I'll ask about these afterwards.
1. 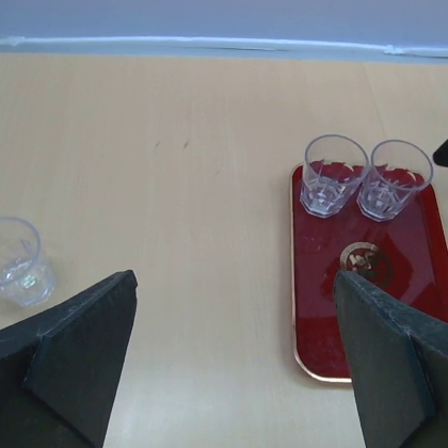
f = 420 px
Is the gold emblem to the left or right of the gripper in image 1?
right

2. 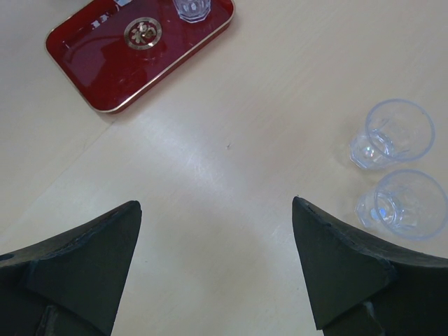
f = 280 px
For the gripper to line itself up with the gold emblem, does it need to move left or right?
left

